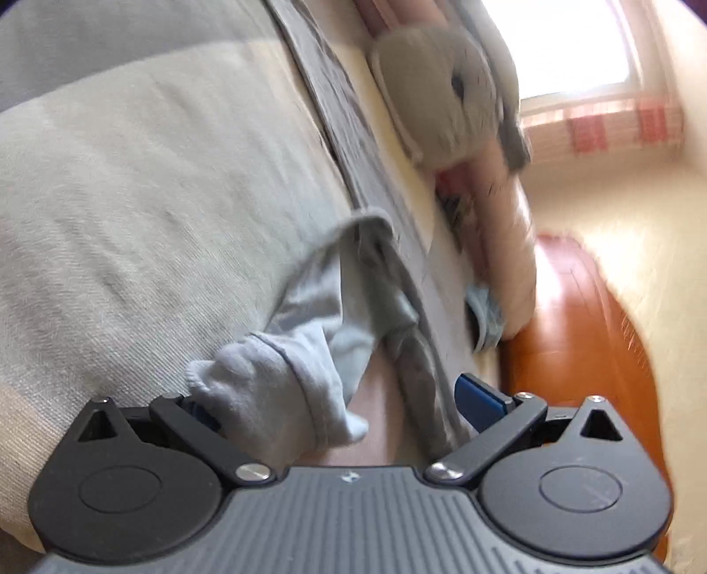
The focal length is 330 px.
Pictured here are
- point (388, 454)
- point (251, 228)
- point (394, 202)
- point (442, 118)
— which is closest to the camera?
point (251, 228)

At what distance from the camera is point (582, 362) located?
0.986 meters

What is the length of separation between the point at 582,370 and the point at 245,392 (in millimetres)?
1250

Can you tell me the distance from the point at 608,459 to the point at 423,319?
0.251 m

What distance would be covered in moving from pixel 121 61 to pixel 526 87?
2.772 m

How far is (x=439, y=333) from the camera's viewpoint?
446 millimetres

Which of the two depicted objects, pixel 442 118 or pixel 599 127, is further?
pixel 599 127

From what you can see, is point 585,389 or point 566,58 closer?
point 585,389

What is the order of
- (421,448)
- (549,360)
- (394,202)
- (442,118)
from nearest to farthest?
(421,448) < (394,202) < (442,118) < (549,360)

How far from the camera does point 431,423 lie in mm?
301

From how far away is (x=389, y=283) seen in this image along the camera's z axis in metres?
0.272

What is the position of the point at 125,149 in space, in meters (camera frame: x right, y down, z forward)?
(-0.092, -0.061, 0.102)

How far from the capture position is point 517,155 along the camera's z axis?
75.9 cm

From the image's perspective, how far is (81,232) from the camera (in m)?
0.084

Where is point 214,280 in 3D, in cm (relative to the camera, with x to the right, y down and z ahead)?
(-6.0, -0.8, 13.7)

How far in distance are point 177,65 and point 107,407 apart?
0.167 m

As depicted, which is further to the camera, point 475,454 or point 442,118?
point 442,118

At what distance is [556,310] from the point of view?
1217 millimetres

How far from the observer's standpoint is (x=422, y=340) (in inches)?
11.34

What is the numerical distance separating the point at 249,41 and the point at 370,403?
292 millimetres

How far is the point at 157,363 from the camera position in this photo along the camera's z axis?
105 millimetres

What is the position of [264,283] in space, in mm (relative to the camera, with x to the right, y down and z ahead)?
(-44, -7, 167)

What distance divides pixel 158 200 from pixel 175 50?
0.098m
